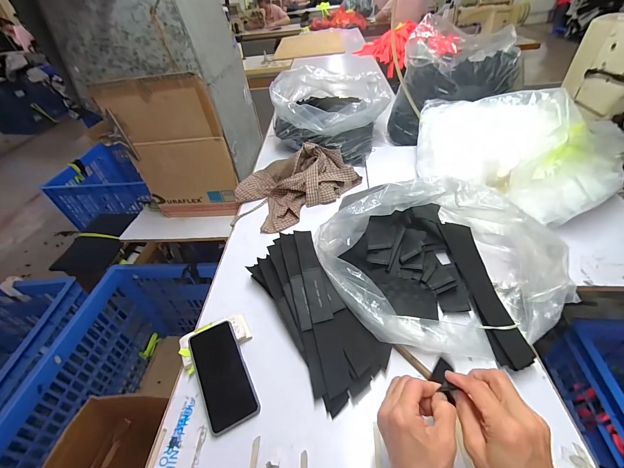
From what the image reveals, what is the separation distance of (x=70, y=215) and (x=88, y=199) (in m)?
0.140

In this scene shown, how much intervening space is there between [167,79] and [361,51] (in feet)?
6.034

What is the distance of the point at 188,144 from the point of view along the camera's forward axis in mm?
816

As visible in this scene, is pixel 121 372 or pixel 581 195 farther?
pixel 121 372

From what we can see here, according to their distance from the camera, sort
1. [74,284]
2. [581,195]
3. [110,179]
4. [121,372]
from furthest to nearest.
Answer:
[110,179] > [121,372] > [74,284] > [581,195]

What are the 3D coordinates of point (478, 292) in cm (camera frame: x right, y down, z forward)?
(31.6, 11.1, 54.7)

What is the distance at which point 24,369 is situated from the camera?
2.881 ft

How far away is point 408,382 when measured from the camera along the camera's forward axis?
0.318m

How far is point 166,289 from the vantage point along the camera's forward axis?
117.0 centimetres

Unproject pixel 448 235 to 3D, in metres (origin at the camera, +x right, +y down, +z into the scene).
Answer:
(0.312, 0.004, 0.658)

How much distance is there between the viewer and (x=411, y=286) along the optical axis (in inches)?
22.04

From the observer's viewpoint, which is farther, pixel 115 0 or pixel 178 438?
pixel 115 0

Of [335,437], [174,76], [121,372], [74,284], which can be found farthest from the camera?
[121,372]

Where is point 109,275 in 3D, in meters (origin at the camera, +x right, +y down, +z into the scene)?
(-0.746, 0.153, 1.058)

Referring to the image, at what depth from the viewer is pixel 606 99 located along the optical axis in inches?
34.02

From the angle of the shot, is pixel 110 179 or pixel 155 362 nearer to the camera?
pixel 155 362

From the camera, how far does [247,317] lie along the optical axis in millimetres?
584

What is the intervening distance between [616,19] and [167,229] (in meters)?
1.490

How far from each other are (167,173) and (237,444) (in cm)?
75.0

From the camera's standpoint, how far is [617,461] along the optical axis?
0.673 meters

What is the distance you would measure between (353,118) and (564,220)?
2.000 ft

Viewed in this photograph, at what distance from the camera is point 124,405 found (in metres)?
0.836

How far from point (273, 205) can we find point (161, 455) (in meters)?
0.596
